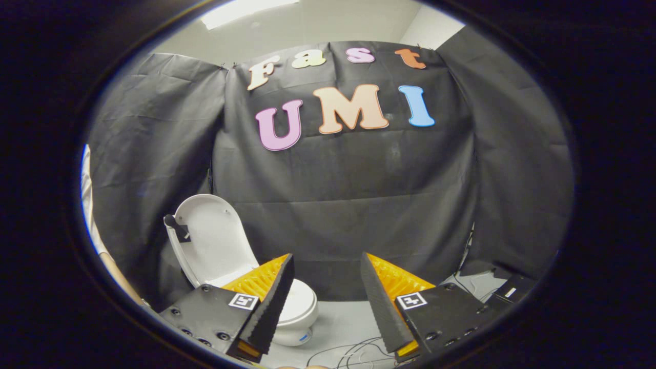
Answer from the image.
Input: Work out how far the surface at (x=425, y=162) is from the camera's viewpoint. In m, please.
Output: about 0.685 m
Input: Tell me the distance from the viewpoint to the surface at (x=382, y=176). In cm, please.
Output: about 73.8 cm
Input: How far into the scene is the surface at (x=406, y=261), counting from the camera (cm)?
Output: about 72.4 cm
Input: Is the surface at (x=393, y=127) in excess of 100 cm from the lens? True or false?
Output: false
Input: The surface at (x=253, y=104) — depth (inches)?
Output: about 30.6 in
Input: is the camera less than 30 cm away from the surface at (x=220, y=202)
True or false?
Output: false
